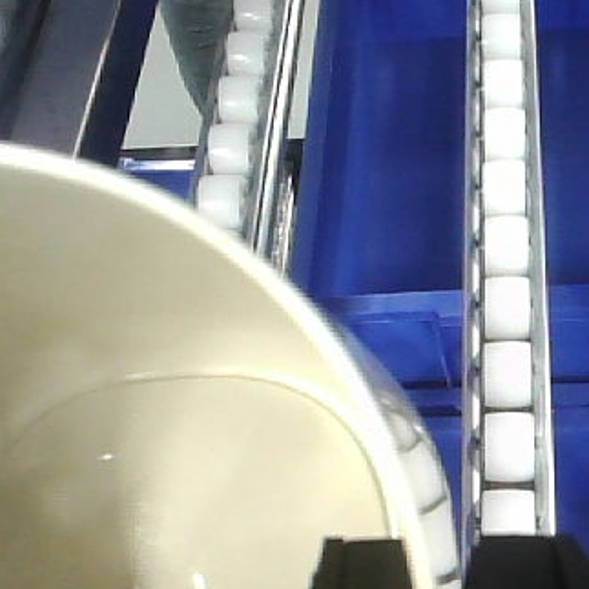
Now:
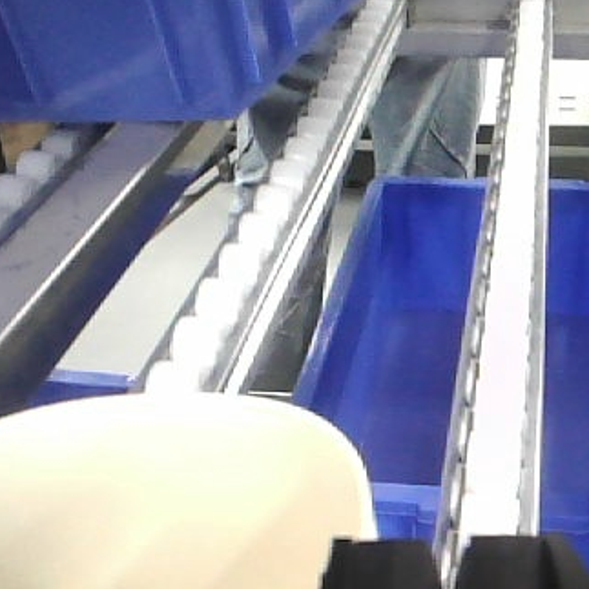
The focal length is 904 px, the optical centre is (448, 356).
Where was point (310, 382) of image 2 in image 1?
[313, 179]
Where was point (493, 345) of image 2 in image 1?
[496, 232]
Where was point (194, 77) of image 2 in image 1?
out of view
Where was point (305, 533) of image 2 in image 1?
hidden
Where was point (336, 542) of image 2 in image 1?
on the gripper
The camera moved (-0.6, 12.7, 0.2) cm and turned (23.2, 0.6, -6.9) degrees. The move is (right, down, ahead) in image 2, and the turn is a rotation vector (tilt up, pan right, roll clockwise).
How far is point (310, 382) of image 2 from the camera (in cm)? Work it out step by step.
Match in image 1: (313, 179)
Lens distortion: small
With the camera's turn undone = (313, 179) rotated by (-23.2, -0.6, 6.9) degrees = (303, 533)
Disparity in y = 533 − 382 = 151 px
Pixels from centre = 533 − 356 = 177 px
Depth = (focal length × move down − pixels from centre × move ahead) ÷ disparity = (904 × 12.7 − 177 × 0.2) ÷ 151 = (11480.8 − 35.4) ÷ 151 = 11445.4 ÷ 151 = 75.8 cm
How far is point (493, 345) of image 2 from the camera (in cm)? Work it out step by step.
Match in image 1: (496, 232)
Lens distortion: small
With the camera's turn undone = (496, 232) rotated by (-23.2, -0.6, 6.9) degrees = (480, 610)
Disparity in y = 610 − 345 = 265 px
Pixels from centre = 610 − 356 = 254 px
Depth = (focal length × move down − pixels from centre × move ahead) ÷ disparity = (904 × 12.7 − 254 × 0.2) ÷ 265 = (11480.8 − 50.8) ÷ 265 = 11430 ÷ 265 = 43.1 cm
